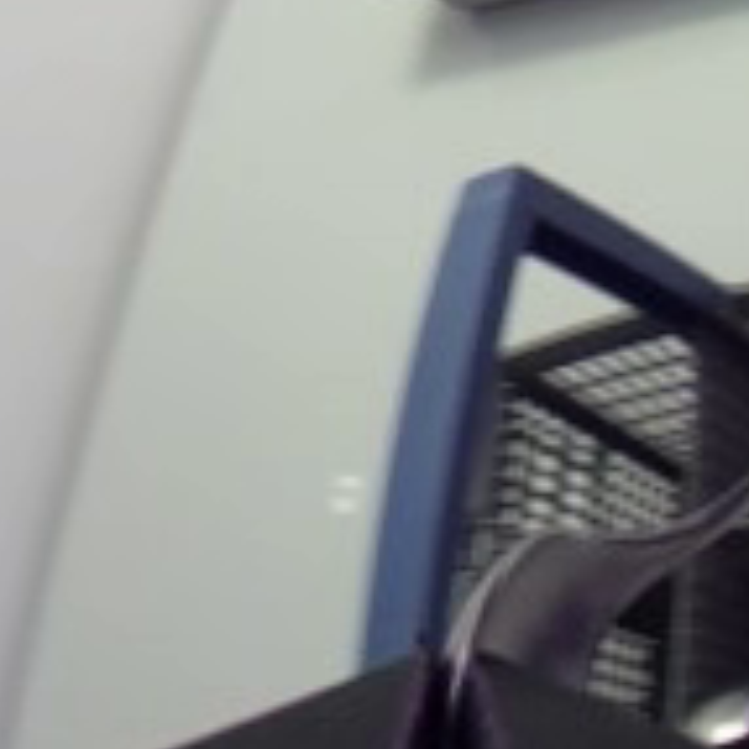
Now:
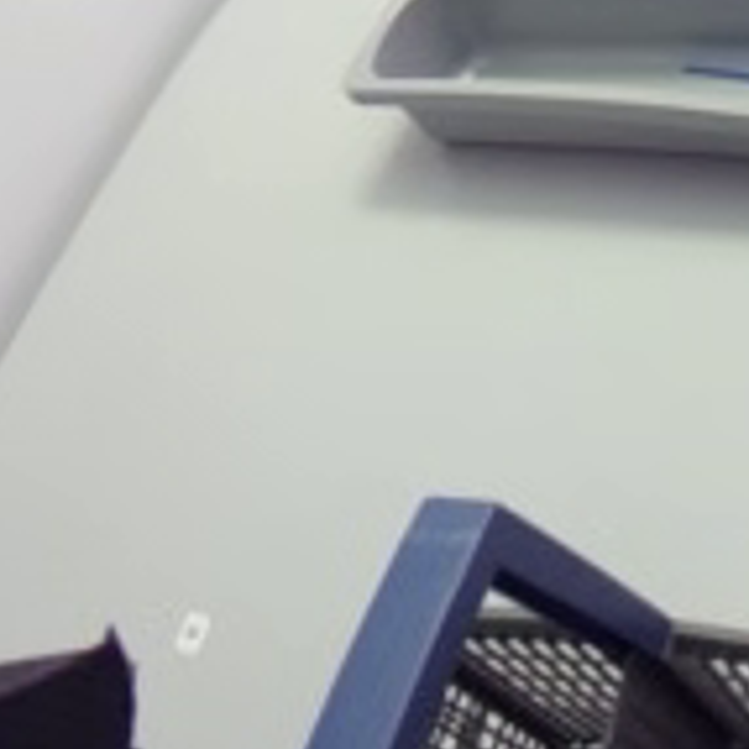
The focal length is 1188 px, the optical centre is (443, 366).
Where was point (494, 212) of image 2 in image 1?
[529, 55]
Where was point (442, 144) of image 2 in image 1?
[468, 12]
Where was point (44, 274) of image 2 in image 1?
[142, 238]
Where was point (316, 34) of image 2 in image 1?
out of view
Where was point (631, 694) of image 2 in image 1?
[706, 357]
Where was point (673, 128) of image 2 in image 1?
out of view
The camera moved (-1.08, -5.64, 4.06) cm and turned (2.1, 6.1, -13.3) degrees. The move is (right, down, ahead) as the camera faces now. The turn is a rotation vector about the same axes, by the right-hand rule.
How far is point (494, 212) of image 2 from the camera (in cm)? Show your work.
Match in image 1: (529, 55)
Lens distortion: too large to triangulate
Estimated depth ≈ 55.9 cm
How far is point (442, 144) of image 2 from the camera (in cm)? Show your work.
Match in image 1: (468, 12)
Lens distortion: too large to triangulate
Estimated depth ≈ 60.7 cm
